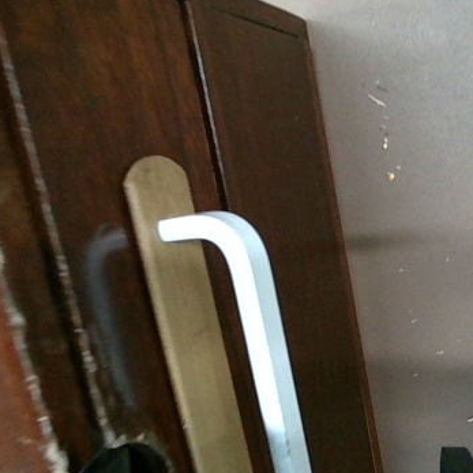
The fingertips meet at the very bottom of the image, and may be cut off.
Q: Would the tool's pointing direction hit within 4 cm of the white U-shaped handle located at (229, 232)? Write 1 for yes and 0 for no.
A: 0
